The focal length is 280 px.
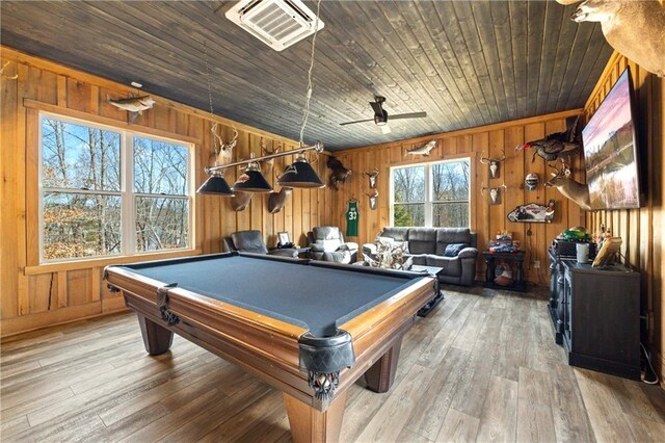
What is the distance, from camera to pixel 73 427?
5.24ft

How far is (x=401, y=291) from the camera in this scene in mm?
1585

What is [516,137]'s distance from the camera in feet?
16.0

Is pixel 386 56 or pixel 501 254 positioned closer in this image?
pixel 386 56

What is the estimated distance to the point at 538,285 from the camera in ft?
15.3

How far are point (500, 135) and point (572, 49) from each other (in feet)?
8.11

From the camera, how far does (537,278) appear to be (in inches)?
185

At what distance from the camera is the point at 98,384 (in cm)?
200

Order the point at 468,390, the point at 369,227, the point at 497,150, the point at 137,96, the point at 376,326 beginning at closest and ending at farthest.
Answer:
the point at 376,326
the point at 468,390
the point at 137,96
the point at 497,150
the point at 369,227

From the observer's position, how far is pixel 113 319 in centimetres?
329

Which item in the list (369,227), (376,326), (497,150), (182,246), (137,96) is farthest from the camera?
(369,227)

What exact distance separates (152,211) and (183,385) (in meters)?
2.80

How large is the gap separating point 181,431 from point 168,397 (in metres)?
0.38

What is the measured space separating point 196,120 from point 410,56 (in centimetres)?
330

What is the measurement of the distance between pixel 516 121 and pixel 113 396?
245 inches

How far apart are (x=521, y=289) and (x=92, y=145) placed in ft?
21.0

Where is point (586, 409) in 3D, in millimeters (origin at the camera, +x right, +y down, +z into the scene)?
(1610, 1189, 1747)

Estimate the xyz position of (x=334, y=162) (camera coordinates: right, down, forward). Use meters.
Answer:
(0.04, -1.44, 6.75)

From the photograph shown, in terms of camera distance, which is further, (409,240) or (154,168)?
(409,240)

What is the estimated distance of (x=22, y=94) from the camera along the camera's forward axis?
2859 mm

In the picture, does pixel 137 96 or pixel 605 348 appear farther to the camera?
pixel 137 96

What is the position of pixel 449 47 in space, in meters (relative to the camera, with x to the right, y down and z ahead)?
(1.12, -1.66, 2.63)

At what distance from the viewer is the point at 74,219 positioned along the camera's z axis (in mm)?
3312
